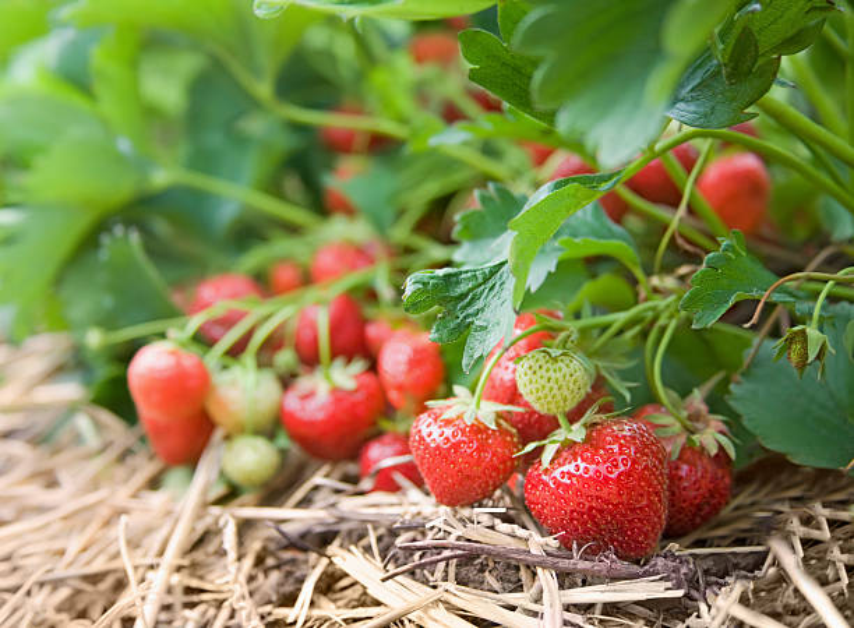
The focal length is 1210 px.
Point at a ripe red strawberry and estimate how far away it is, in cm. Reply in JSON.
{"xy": [603, 490], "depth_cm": 29.5}
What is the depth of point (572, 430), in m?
0.304
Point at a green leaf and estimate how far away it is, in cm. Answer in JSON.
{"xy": [550, 218], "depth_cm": 28.0}
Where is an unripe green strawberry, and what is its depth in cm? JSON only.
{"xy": [554, 378], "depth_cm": 29.8}
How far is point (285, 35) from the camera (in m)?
0.440
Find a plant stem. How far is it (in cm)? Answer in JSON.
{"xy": [244, 197], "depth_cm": 46.8}
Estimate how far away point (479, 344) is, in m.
0.292
